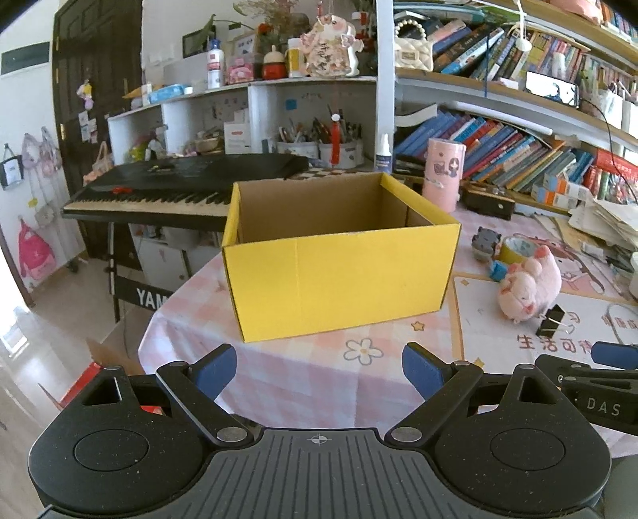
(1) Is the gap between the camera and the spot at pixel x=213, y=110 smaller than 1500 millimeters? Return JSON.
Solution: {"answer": true}
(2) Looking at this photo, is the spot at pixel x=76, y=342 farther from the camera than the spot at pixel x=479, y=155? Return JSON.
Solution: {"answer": true}
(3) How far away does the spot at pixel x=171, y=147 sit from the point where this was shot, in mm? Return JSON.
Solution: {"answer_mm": 980}
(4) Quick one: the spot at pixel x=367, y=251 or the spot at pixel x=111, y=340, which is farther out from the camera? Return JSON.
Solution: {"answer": "spot at pixel x=111, y=340"}
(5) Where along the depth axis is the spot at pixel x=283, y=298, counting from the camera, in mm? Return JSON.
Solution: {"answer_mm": 286}
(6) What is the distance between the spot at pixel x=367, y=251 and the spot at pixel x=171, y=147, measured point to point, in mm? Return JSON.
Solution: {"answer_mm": 1056}
